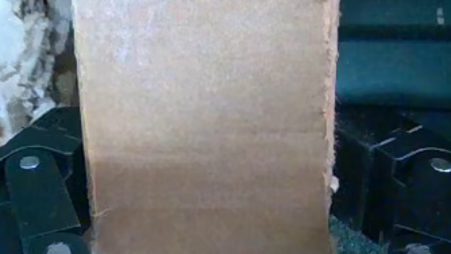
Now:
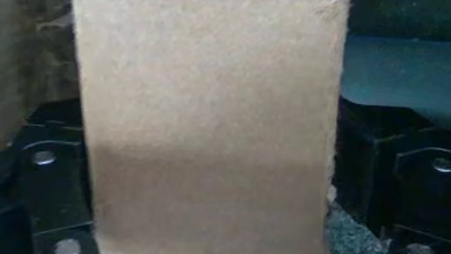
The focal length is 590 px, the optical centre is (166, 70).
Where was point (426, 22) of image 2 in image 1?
[397, 27]
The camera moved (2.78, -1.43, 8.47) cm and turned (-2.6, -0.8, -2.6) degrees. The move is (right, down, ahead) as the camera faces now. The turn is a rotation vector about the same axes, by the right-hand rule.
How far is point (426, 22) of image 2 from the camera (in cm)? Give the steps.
Same point in image 1: (397, 27)
Lens distortion: small
With the camera's turn undone = (397, 27) rotated by (2.6, 0.8, 2.6) degrees = (410, 11)
Parallax in x = 410 - 426 = -16 px
Pixels from centre = 410 - 166 = 244 px
Depth = (focal length × move right - pixels from centre × move ahead) / parallax = (590 × 2.78 - 244 × 8.47) / (-16) = (1640.2 - 2066.68) / (-16) = -426.48 / (-16) = 26.7 cm
